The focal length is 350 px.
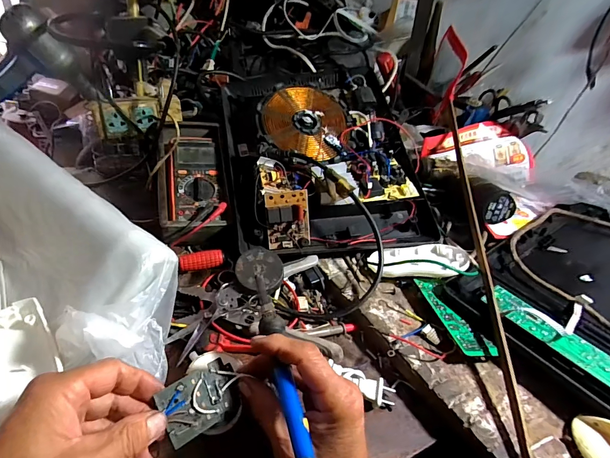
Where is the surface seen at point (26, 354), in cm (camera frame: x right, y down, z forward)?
(-24.0, 10.8, 28.3)

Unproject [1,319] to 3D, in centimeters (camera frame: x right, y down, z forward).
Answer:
(-27.3, 8.1, 29.3)

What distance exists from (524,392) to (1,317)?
0.505 metres

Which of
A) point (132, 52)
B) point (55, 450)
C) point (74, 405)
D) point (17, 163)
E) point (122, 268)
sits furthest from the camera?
point (132, 52)

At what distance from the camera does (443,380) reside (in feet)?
1.210

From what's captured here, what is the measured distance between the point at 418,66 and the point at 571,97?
12.08 inches

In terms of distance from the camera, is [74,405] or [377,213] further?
[377,213]

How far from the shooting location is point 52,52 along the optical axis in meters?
0.463

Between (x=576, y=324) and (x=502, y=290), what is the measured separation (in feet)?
0.259

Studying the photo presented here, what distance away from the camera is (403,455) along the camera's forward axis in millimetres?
333

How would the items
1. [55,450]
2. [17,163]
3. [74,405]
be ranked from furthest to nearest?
1. [17,163]
2. [74,405]
3. [55,450]

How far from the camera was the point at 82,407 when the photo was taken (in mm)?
221

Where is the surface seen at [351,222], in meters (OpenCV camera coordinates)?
(0.063, -0.009, 0.502)

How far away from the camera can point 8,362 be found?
0.277 metres

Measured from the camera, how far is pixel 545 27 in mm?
791

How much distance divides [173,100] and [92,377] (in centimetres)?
46.0

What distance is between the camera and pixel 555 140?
2.667ft

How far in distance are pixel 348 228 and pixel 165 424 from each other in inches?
13.16

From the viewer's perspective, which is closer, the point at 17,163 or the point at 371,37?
the point at 17,163

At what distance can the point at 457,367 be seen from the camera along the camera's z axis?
387 millimetres

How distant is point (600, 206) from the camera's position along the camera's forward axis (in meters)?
0.602

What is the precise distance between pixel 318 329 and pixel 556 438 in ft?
0.768
